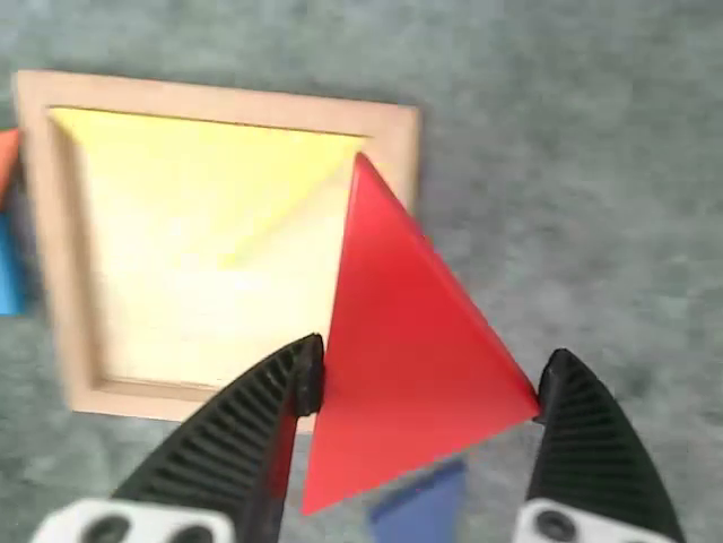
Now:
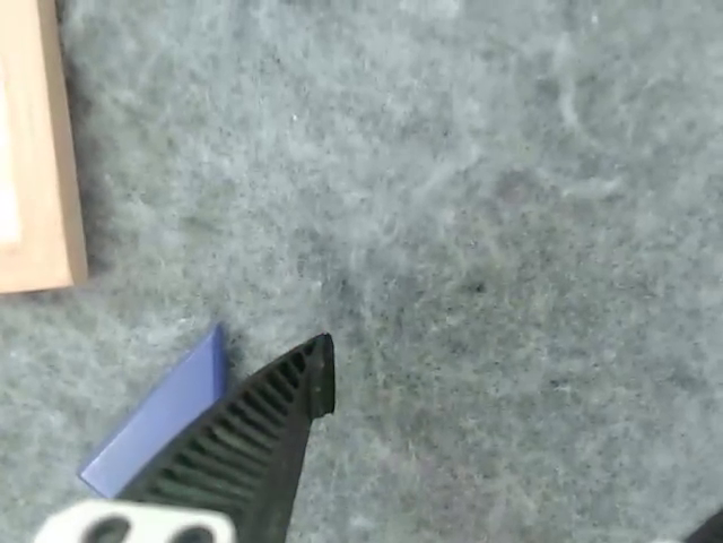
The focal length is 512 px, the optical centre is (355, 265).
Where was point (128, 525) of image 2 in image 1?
on the gripper
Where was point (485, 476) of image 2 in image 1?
out of view
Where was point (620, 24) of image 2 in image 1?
out of view
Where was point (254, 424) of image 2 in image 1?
on the gripper
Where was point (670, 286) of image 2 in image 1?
out of view
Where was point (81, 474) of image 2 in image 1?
[357, 512]
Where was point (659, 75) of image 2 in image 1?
out of view
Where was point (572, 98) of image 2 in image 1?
out of view
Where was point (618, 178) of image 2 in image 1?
out of view
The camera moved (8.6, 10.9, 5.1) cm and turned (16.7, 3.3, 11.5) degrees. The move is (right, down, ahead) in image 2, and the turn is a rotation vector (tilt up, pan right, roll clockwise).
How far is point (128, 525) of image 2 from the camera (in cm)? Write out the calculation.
In image 1: it moves with the camera, so can't triangulate
Depth by eye ≈ 7.1 cm
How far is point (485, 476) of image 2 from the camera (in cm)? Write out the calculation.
In image 1: out of view, so can't triangulate
Depth by eye ≈ 14.1 cm
